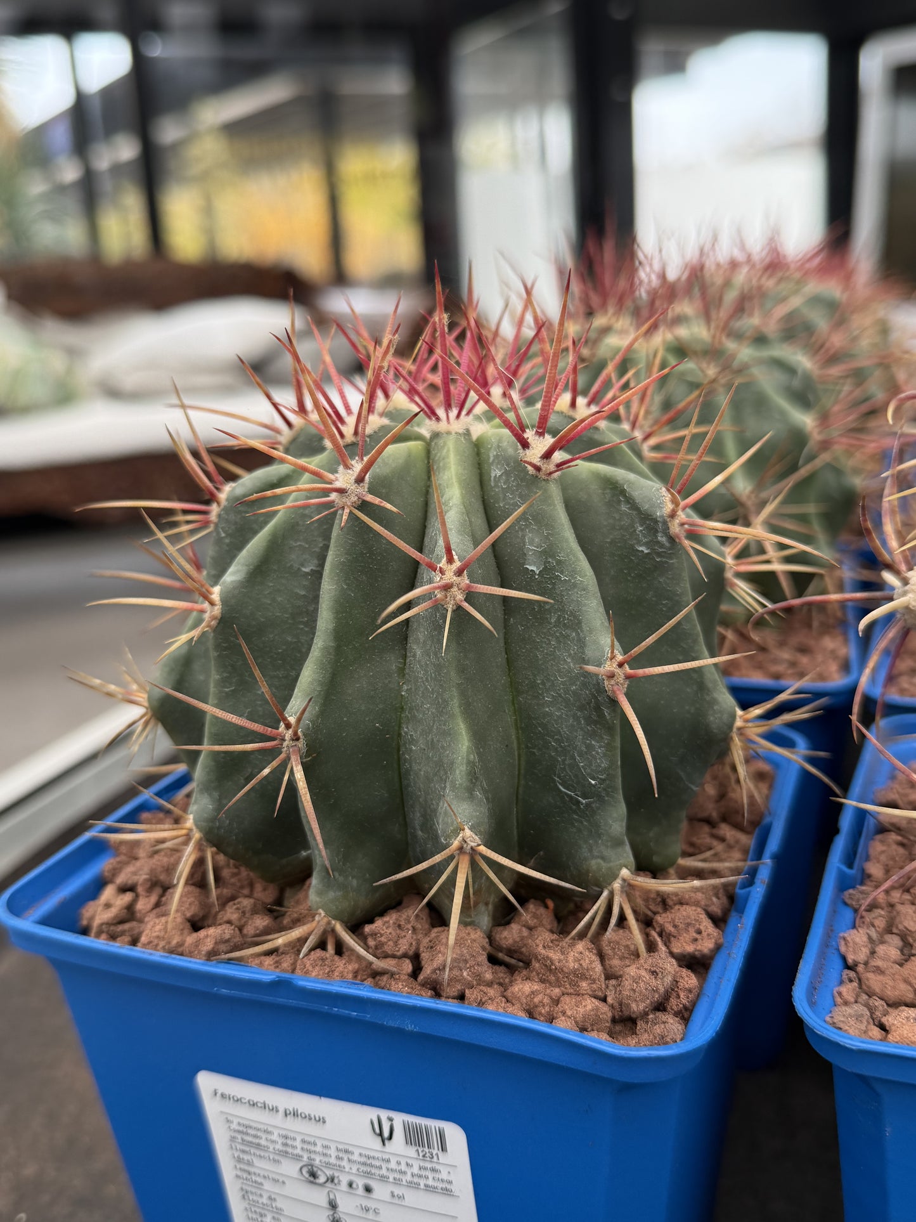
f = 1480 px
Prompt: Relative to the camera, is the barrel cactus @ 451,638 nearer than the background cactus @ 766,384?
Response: yes

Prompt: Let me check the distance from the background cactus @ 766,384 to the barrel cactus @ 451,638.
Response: 6.7 inches

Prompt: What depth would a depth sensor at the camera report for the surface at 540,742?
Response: 10.6 inches

